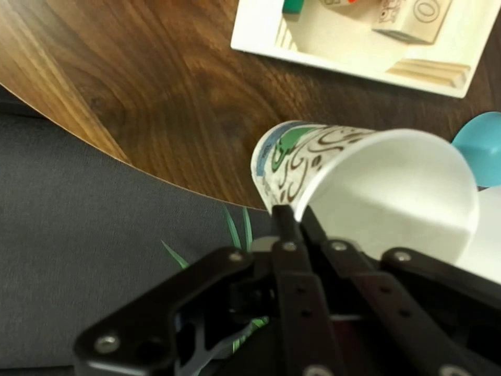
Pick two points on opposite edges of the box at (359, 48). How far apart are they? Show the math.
Physical size ~ 14.7 cm
Edges: (234, 48), (483, 48)
Size in the image = 483 - 234 = 249 px
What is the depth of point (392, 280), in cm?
10.1
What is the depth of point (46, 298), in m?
1.014
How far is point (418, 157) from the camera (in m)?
0.182
